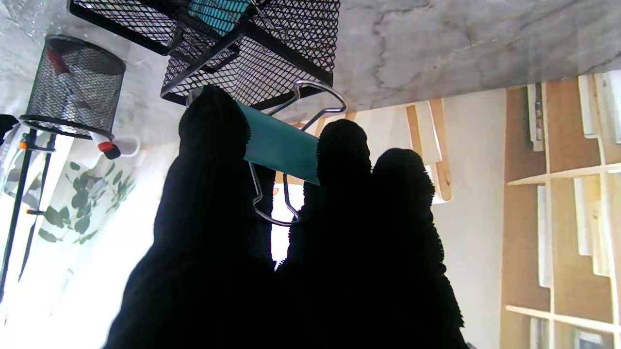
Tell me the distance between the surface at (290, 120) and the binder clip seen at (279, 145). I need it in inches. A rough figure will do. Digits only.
14
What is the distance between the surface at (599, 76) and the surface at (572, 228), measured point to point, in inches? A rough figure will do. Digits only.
6
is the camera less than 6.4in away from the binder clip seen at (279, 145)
yes
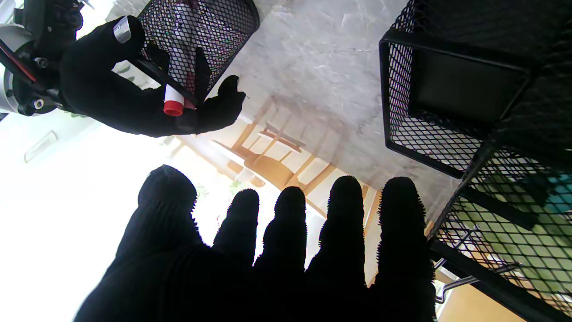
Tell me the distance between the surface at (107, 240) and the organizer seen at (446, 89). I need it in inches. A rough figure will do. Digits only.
30
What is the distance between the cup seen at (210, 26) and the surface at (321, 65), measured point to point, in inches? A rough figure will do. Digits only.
4
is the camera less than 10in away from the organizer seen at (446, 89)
yes
